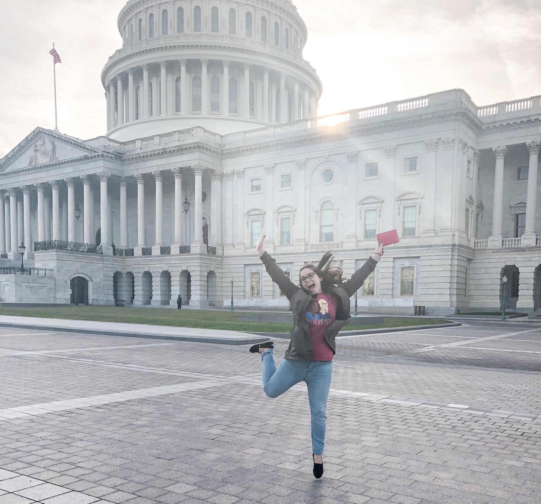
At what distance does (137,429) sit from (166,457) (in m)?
1.09

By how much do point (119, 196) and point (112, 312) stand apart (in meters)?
30.7

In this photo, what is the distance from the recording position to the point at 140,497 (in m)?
4.11

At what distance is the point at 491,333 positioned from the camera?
22266 millimetres

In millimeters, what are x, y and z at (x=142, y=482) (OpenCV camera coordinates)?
(-1101, 1993, 4402)

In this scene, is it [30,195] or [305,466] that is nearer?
[305,466]

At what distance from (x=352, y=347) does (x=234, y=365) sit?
16.8 feet

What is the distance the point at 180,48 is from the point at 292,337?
229ft

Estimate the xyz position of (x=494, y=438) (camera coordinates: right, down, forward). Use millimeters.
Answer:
(2615, 2169, 5945)

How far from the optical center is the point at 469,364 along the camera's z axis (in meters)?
12.3

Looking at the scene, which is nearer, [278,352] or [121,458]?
[121,458]

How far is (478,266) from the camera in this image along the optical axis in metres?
43.8

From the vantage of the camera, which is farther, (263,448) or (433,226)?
(433,226)

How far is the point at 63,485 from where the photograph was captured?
4277 mm

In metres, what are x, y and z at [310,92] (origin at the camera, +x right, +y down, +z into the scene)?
(6.30, -24.97, 79.94)

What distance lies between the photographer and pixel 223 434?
5910mm

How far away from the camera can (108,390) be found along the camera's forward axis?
8.36 m

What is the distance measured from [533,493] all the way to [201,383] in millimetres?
5934

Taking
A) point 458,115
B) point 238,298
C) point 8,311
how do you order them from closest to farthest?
point 8,311
point 458,115
point 238,298

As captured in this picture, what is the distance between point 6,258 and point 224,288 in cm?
2725

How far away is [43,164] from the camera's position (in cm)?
5878

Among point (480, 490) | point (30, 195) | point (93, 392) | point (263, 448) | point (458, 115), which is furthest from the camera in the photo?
point (30, 195)

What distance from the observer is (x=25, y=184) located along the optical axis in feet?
201
